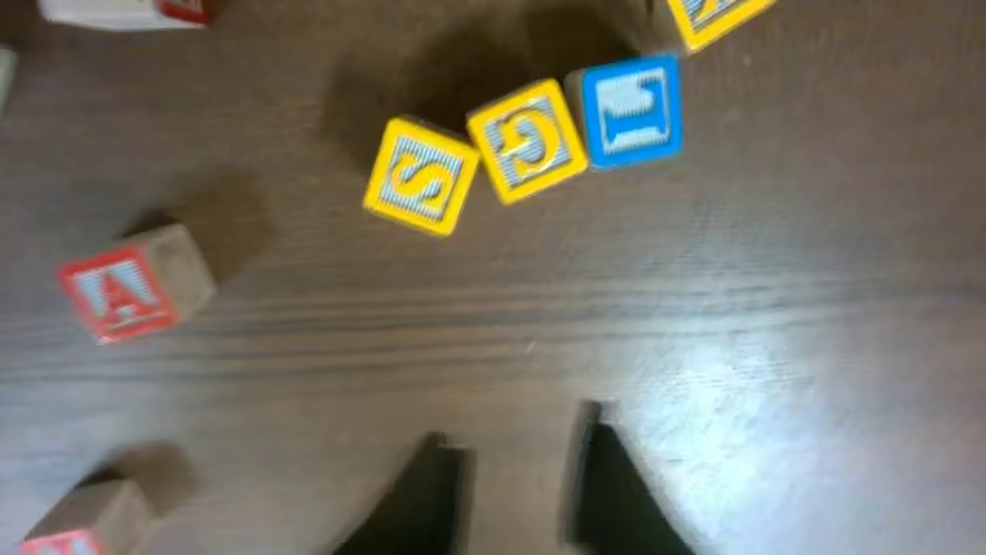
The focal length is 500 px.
The Euclidean distance from the block at (521, 128) to the blue cube at (627, 90) measures 3.5 cm.
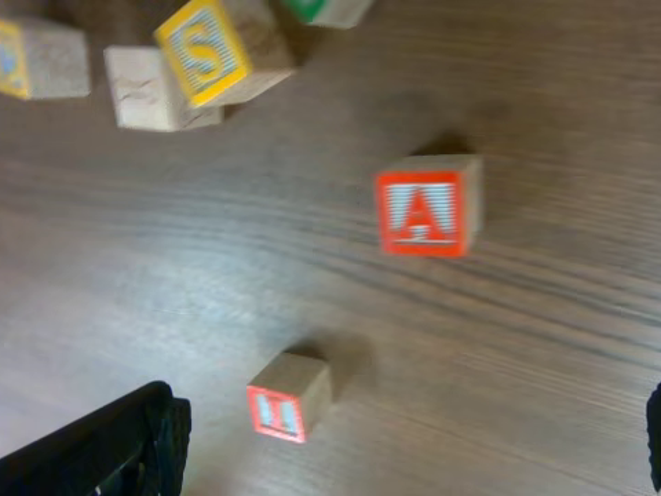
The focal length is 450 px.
The Euclidean distance from the cube at (288, 390) to the block at (222, 42) measures 15.3 cm.
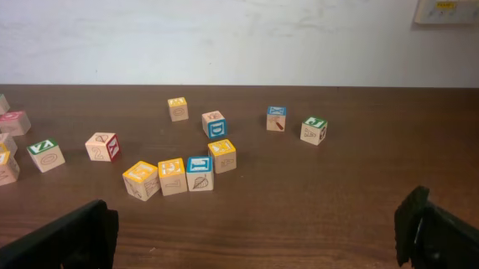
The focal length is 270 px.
The Euclidean distance from the cube at (45, 152) to the block at (140, 177) measures 15.6 cm.
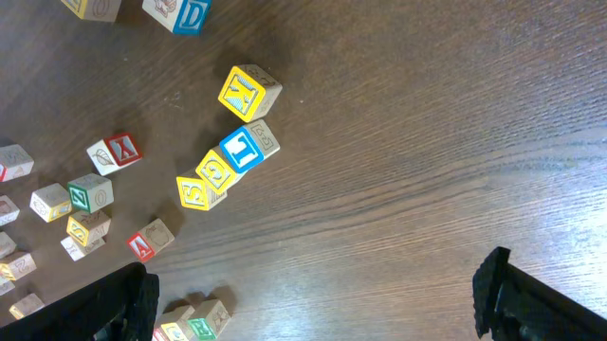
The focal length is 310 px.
The Euclidean distance from the cube at (15, 160) to the block at (115, 152) measures 19.2 cm.
